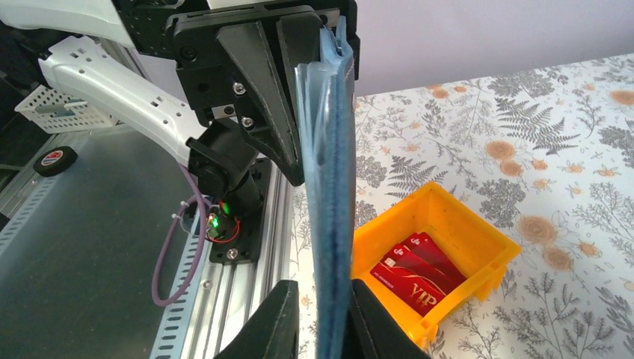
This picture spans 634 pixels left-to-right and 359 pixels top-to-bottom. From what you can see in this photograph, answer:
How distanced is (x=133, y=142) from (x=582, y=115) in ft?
2.760

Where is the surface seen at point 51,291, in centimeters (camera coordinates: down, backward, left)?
(15.9, -46.3, 38.9)

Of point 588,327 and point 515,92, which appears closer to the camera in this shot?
point 588,327

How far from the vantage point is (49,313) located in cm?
43.9

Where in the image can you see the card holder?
(333, 225)

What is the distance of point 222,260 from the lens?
1.439 ft

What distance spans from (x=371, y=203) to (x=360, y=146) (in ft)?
0.416

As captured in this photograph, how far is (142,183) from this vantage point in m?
0.587

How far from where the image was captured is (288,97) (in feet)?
0.458

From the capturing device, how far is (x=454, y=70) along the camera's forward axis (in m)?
0.660

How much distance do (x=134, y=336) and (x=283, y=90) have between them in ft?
1.331

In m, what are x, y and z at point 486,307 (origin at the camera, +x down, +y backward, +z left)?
(0.136, -0.349, -0.184)

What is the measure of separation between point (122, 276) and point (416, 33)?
645 millimetres

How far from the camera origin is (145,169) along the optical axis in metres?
0.614

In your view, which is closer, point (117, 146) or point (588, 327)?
point (588, 327)

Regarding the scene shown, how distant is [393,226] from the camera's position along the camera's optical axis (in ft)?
1.228

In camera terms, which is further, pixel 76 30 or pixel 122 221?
pixel 122 221

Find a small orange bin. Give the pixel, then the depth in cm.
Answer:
(448, 217), 37.1 cm

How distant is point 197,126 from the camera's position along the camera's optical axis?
0.392 metres
